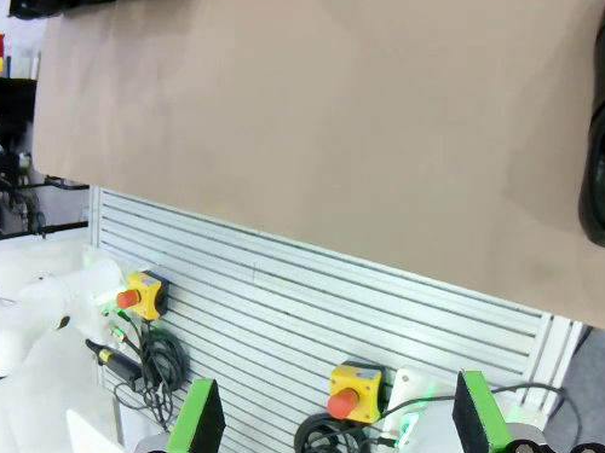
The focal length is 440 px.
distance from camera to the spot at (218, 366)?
85.1 cm
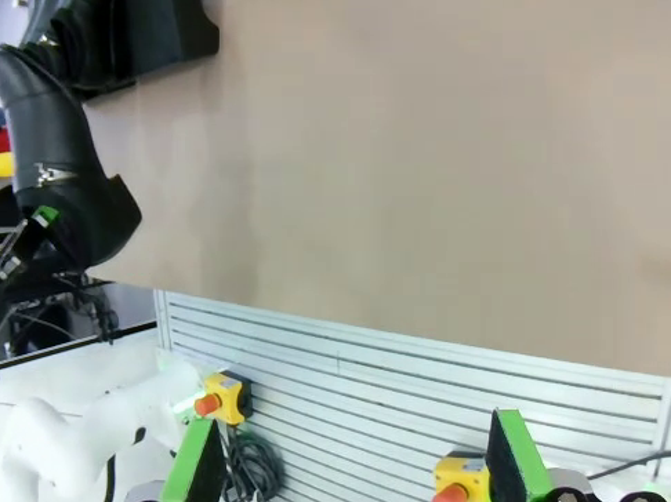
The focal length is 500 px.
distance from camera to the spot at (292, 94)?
57.0 cm
